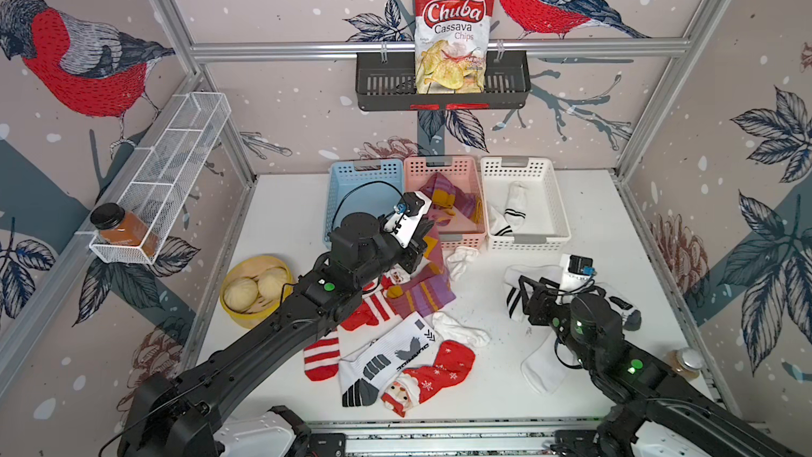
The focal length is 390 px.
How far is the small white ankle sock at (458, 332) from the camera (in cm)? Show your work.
Opposite edges: (431, 321), (485, 343)
Physical size ≈ 12.7 cm
Size in the image = √((485 − 431)² + (343 − 321)²) = 58 px
Distance = focal length × physical size ÷ size in the image = 390 × 12.7 ÷ 58 = 85.4 cm
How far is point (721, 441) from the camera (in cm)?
48.3
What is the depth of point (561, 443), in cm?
75.0
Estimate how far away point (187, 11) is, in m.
0.899
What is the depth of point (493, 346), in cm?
88.1
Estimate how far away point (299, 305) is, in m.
0.539
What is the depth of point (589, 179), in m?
1.214
